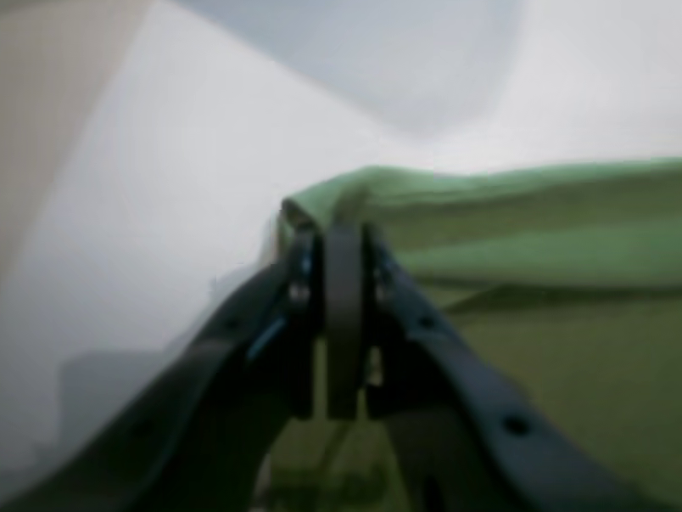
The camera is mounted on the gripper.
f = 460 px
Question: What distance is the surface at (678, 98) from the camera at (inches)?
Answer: 8.6 inches.

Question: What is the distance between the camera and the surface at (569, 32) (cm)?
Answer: 22.3 centimeters.

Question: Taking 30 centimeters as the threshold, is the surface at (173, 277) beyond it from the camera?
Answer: No.

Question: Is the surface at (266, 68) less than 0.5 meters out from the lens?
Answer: Yes.

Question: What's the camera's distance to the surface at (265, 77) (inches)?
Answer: 8.9 inches.

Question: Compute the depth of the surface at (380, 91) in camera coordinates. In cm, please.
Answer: 22.5 centimeters.

